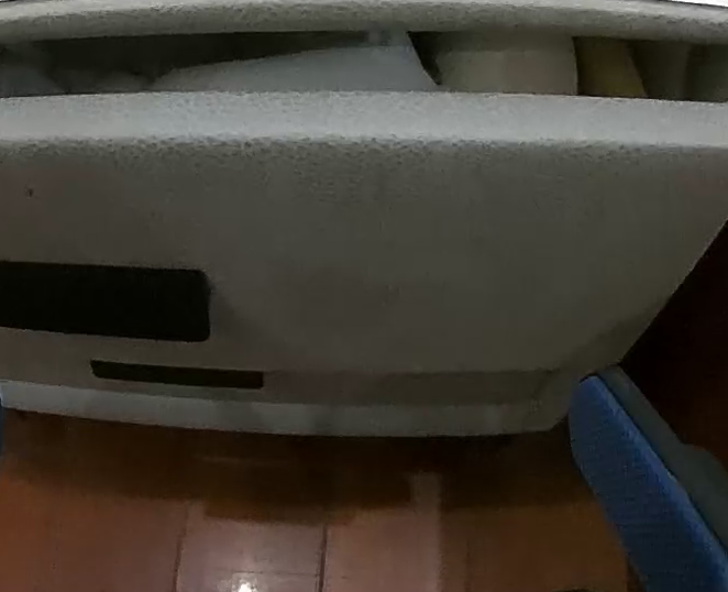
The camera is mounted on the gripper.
* **depth to pixel (414, 201):** 0.194 meters
* **closer one (pixel (147, 17), pixel (496, 314)):** pixel (147, 17)
* **nearest pick (pixel (377, 348), pixel (54, 486)):** pixel (377, 348)
* **camera-nearest of pixel (85, 204) and pixel (632, 1):** pixel (632, 1)
* **pixel (85, 204) / pixel (414, 201) distance:** 0.099 meters
* **pixel (147, 17) to pixel (496, 314) dist:** 0.172 meters
* **Euclidean pixel (377, 348)–pixel (632, 1):** 0.176 meters
